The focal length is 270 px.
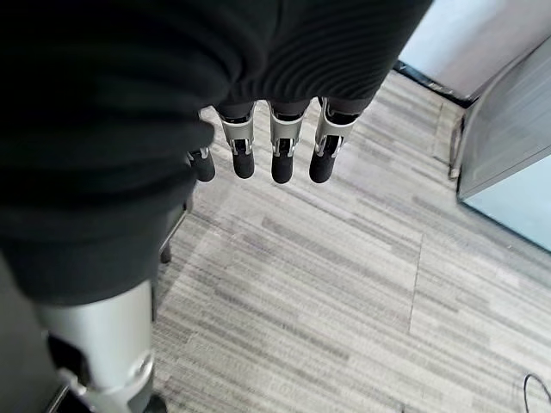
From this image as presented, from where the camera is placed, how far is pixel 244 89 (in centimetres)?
8.2

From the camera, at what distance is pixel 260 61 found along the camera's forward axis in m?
0.07

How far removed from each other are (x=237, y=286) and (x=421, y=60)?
1121 millimetres

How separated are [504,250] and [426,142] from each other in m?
0.41

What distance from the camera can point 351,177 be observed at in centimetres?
78.6

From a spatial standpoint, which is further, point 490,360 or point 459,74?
point 459,74

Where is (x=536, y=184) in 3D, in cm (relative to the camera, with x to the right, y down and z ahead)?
(71.5, -9.4, 70.5)

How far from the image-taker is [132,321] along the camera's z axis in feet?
0.21

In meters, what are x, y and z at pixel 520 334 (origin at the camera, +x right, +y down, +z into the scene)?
(0.681, 0.302, 0.713)

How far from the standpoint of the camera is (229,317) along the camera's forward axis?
555mm

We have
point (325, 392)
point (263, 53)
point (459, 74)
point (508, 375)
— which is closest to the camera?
point (263, 53)

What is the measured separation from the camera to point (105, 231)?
0.05 metres

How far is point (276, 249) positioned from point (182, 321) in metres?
0.26

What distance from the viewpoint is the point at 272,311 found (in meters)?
0.58

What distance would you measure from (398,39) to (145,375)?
10.9cm

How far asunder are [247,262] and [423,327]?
0.45 metres

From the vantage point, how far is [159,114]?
0.05 metres

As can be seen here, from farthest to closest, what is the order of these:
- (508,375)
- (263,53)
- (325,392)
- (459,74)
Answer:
(459,74) → (508,375) → (325,392) → (263,53)

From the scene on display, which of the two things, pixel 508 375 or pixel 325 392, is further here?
pixel 508 375

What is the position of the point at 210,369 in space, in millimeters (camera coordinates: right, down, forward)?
(-99, 280, 511)

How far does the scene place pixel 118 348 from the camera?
63 mm

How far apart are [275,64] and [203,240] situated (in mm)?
559
